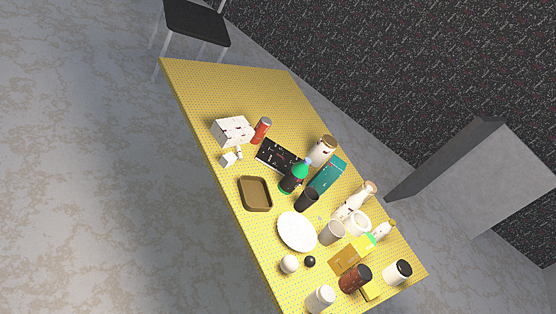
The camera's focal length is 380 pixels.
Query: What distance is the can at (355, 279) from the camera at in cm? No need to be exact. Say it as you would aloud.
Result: one hundred thirty-one centimetres
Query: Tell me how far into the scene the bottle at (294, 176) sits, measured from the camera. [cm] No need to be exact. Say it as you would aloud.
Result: one hundred forty-eight centimetres
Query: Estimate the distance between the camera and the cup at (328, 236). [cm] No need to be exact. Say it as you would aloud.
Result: one hundred forty-two centimetres
